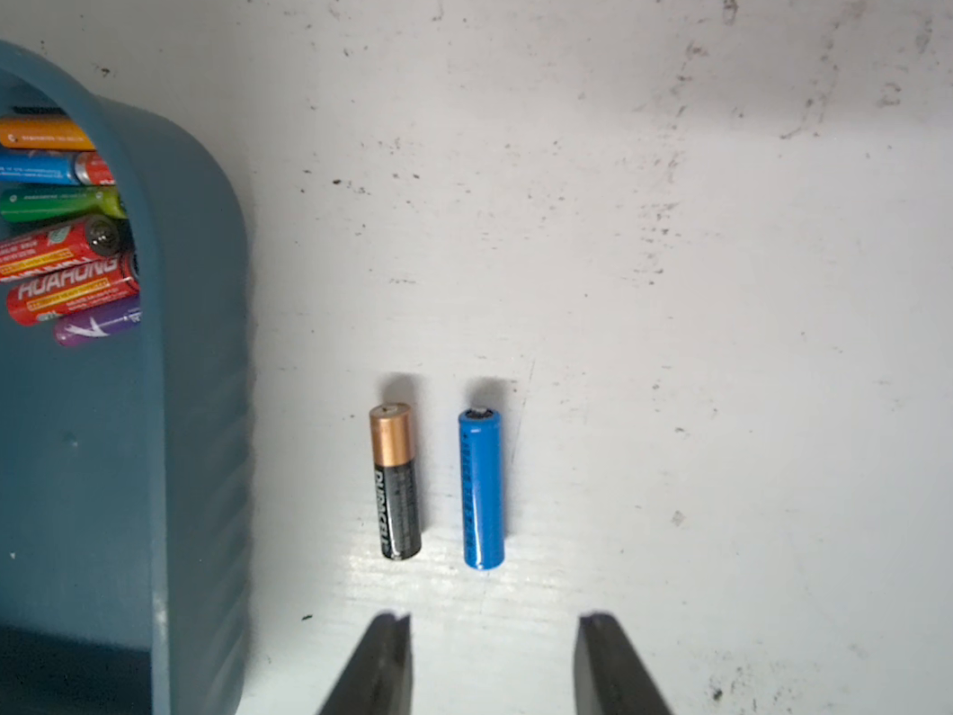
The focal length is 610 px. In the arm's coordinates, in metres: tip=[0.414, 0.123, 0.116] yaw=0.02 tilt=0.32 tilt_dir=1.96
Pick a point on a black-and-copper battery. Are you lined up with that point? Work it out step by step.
Black-and-copper battery: at (395, 483)
Where the gripper would land: (519, 413)
Gap right in the image: about -0.039 m
Gap up in the image: about -0.020 m
Image right, in the arm's axes = (cos(yaw), sin(yaw)) = (cos(0.02), sin(0.02)) = (1.000, 0.020)
Image up, in the arm's axes = (-sin(yaw), cos(yaw)) = (-0.020, 1.000)
Move = gap right * image right + gap up * image up = -0.039 * (1.000, 0.020) + (-0.020) * (-0.020, 1.000) = (-0.039, -0.021) m
Target = tip + move = (0.414, 0.123) + (-0.039, -0.021) = (0.375, 0.102) m
Length of the move = sqrt((-0.039)^2 + (-0.021)^2) = 0.044 m
Lined up (within 0.02 m)? 0.044 >= 0.02, so no
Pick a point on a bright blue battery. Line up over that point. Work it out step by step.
Bright blue battery: at (481, 486)
Where the gripper would land: (519, 413)
Gap right in the image: about -0.011 m
Gap up in the image: about -0.020 m
Image right, in the arm's axes = (cos(yaw), sin(yaw)) = (cos(0.02), sin(0.02)) = (1.000, 0.020)
Image up, in the arm's axes = (-sin(yaw), cos(yaw)) = (-0.020, 1.000)
Move = gap right * image right + gap up * image up = -0.011 * (1.000, 0.020) + (-0.020) * (-0.020, 1.000) = (-0.011, -0.020) m
Target = tip + move = (0.414, 0.123) + (-0.011, -0.020) = (0.403, 0.103) m
Length of the move = sqrt((-0.011)^2 + (-0.020)^2) = 0.023 m
Lined up before the move (within 0.02 m)? 0.023 >= 0.02, so no
